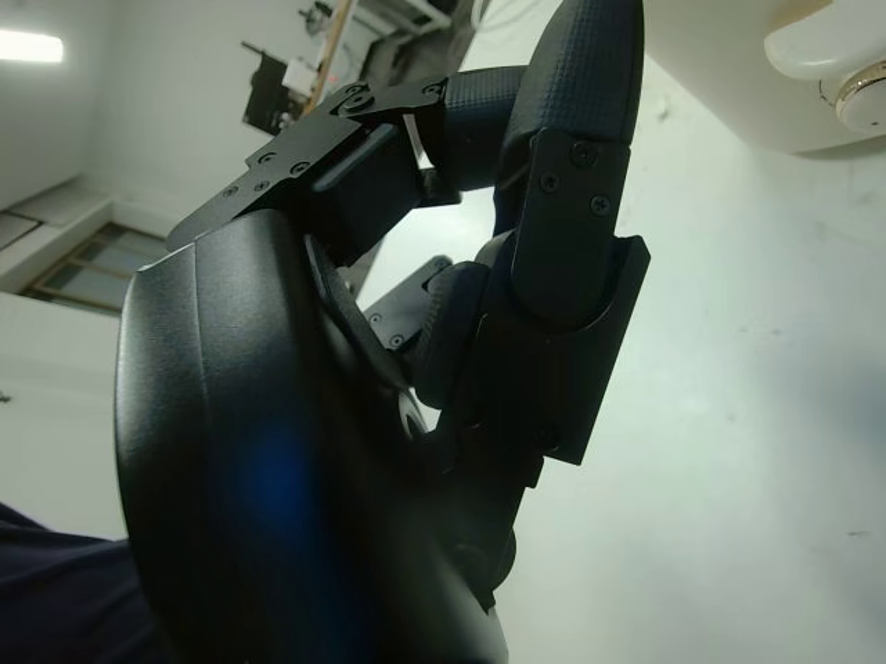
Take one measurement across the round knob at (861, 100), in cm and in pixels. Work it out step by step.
Actual span ≈ 1.6 cm
Edge pixels: (861, 71), (861, 132)
Span in the image = 132 − 71 = 61 px
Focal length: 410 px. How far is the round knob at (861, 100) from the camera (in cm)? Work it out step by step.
Depth = focal length × actual span ÷ span in the image = 410 × 1.6 ÷ 61 = 10.8 cm
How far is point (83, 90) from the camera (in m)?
2.838
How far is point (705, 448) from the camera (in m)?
0.156
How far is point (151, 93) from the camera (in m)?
2.970
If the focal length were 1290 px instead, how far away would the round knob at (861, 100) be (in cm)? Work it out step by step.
Depth = focal length × actual span ÷ span in the image = 1290 × 1.6 ÷ 61 = 33.8 cm
